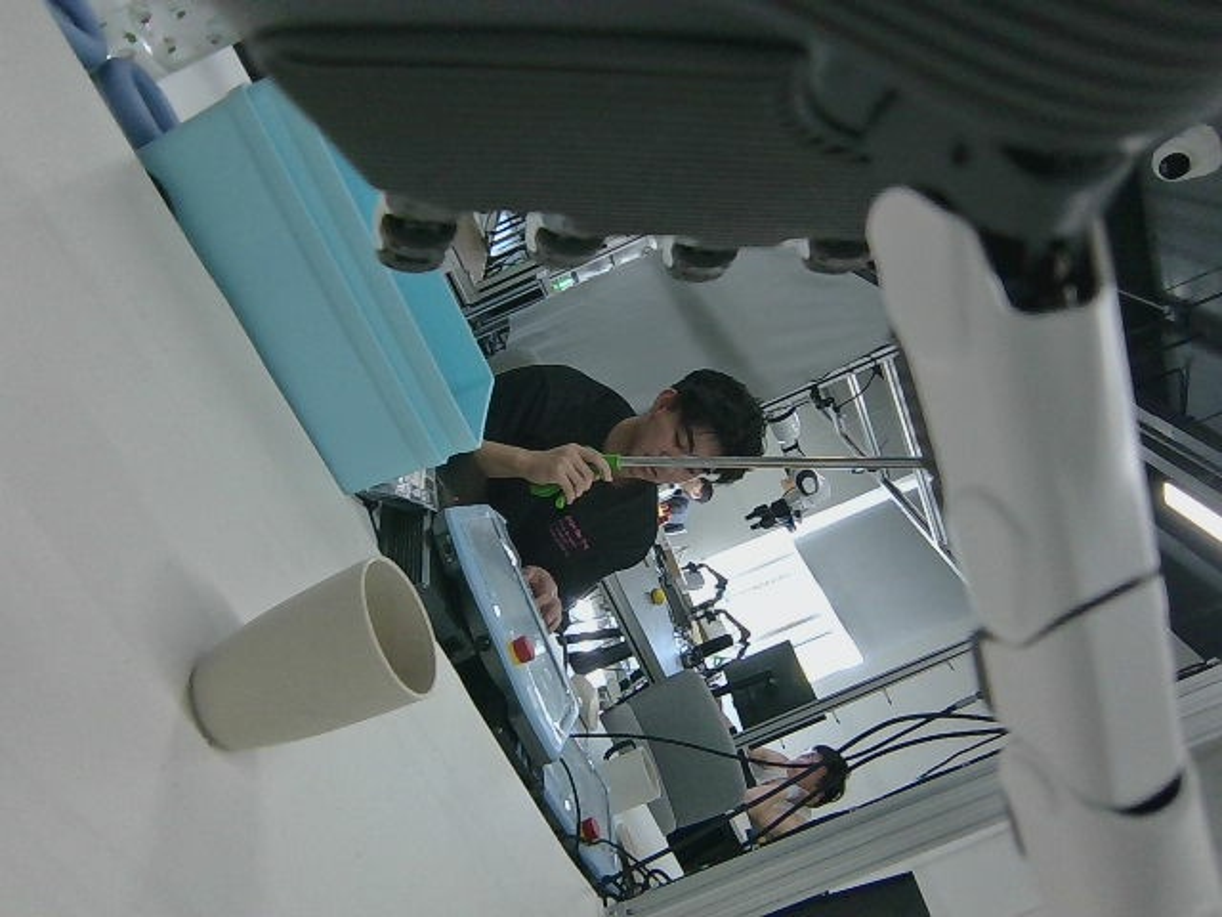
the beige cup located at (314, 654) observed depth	42.4 centimeters
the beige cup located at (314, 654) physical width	6.9 centimeters
